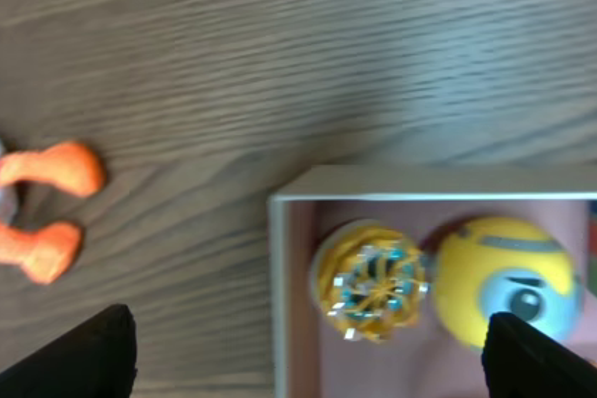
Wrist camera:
Is moving the gripper left a move away from the rounded yellow toy at x=505, y=265? (yes/no) yes
Would the fingertips overshoot the rounded yellow toy at x=505, y=265 if the gripper advanced 10 cm? (yes/no) yes
